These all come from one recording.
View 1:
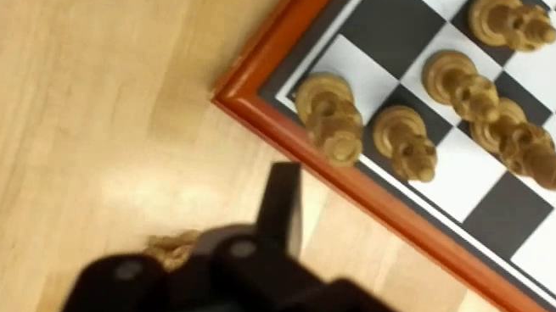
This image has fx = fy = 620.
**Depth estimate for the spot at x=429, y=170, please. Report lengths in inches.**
10.9in

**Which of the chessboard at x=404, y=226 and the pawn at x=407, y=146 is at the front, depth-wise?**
the pawn

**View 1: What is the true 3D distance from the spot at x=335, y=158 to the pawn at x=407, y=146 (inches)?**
2.3in

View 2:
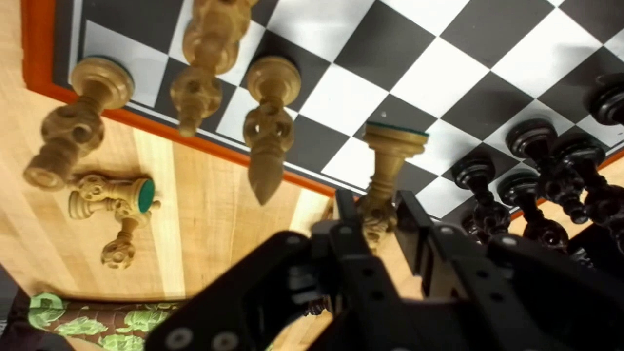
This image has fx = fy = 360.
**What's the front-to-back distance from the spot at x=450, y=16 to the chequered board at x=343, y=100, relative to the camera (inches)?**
1.5in

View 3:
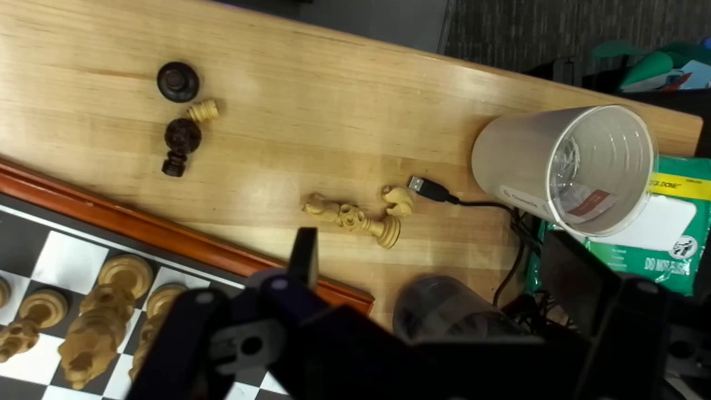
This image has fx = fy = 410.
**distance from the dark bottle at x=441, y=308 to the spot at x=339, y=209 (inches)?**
5.0in

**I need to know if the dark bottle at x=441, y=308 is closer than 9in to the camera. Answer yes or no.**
no

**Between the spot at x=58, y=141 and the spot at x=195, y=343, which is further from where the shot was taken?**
the spot at x=58, y=141

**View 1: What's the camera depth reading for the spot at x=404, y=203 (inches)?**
13.4in

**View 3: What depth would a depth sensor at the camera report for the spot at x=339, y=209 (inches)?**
13.9in

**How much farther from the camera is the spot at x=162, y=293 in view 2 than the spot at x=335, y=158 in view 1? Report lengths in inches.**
8.5in

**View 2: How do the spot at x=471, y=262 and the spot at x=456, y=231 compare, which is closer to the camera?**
the spot at x=471, y=262

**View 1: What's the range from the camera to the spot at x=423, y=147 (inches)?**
11.2in

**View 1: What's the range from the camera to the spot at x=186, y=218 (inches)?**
14.4in

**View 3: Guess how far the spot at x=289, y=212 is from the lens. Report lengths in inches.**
14.2in

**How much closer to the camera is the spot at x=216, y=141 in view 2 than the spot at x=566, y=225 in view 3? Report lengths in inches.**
2.5in

